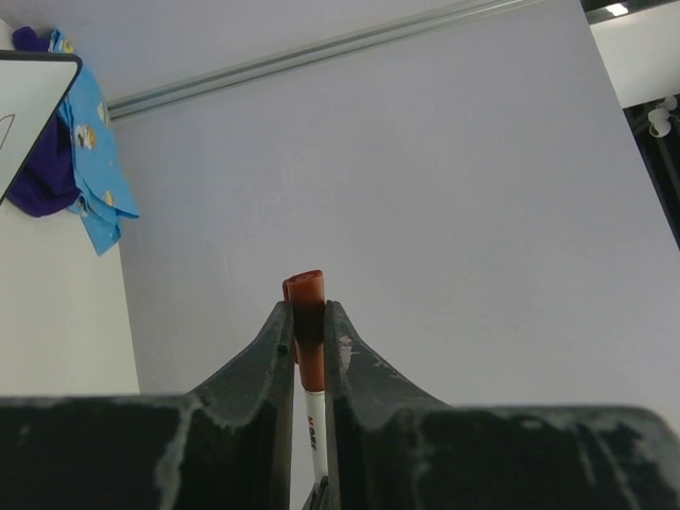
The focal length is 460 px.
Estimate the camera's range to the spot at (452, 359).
about 78.2 centimeters
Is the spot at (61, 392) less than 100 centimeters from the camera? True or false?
true
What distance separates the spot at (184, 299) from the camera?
about 82.7 centimeters
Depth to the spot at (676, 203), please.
about 222.0 centimeters
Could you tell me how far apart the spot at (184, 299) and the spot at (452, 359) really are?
about 48.5 centimeters
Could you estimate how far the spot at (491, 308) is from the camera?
about 79.2 centimeters
